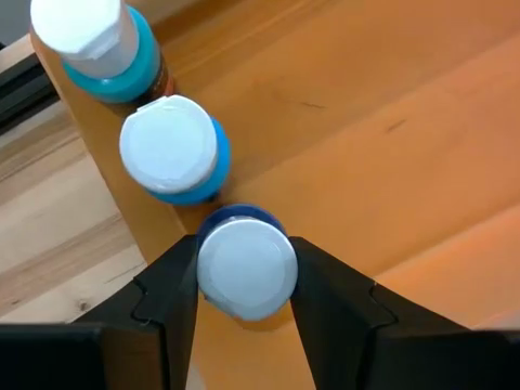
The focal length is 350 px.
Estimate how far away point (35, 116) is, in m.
0.199
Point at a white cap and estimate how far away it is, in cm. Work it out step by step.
Pixel: (168, 140)
Opposite edges: (126, 166), (212, 125)
Size in the image = sqrt((212 - 126)^2 + (166 - 125)^2) = 95 px
Physical size: about 2.5 cm
Depth = focal length * physical size / size in the image = 350 * 2.5 / 95 = 9.2 cm
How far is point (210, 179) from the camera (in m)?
0.107
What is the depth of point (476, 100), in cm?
18.0
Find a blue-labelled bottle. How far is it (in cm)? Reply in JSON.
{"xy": [98, 33], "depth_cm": 9.3}
